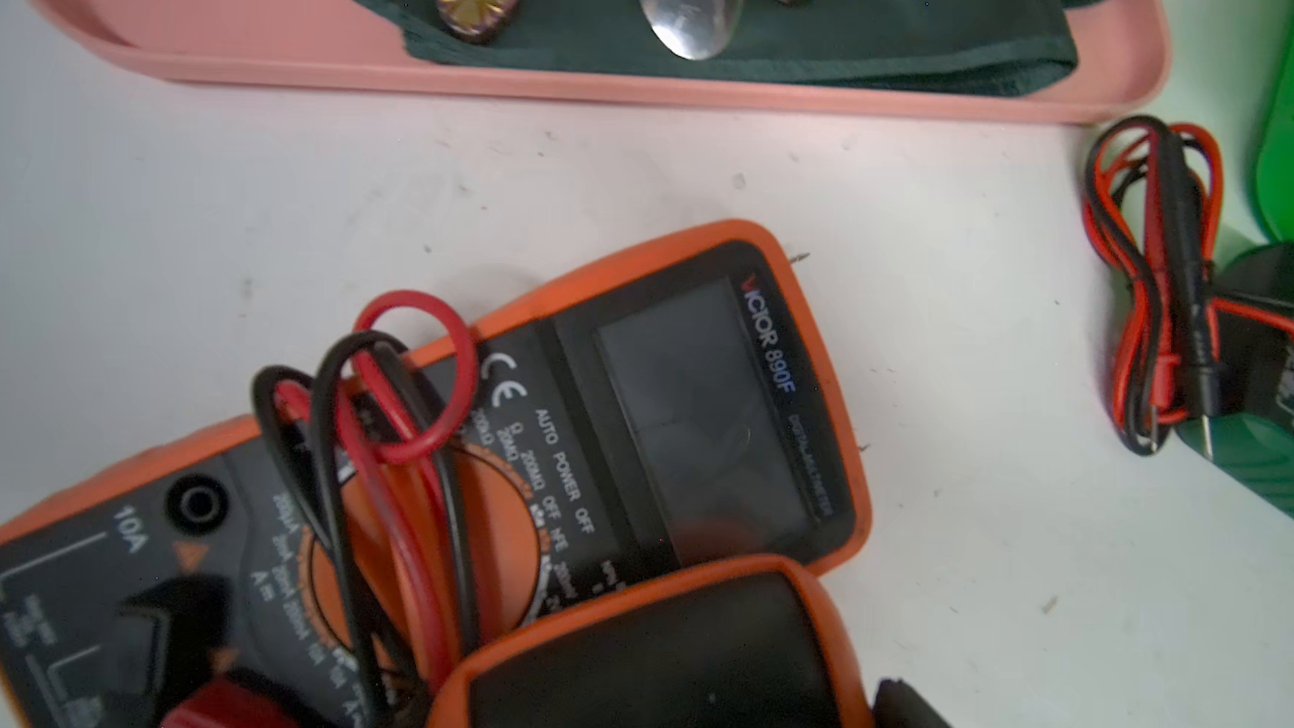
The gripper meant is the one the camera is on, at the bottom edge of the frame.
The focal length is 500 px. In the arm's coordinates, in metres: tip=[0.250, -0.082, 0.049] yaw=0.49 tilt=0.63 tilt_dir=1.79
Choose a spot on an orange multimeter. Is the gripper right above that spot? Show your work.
Orange multimeter: pixel (656, 450)
Going straight down, the gripper lands at: (629, 636)
Offset right in the image ≈ 0.000 m
Offset up in the image ≈ 0.047 m
Image right, in the arm's axes = (cos(yaw), sin(yaw)) = (cos(0.49), sin(0.49)) = (0.882, 0.471)
Image up, in the arm's axes = (-sin(yaw), cos(yaw)) = (-0.471, 0.882)
Move = offset right × image right + offset up × image up = 0.000 × (0.882, 0.471) + 0.047 × (-0.471, 0.882) = (-0.022, 0.041) m
Goal = tip + move = (0.250, -0.082) + (-0.022, 0.041) = (0.228, -0.041) m
Length of the move = √((-0.022)² + 0.041²) = 0.047 m
Lined up (within 0.02 m)? 0.047 ≥ 0.02, so no
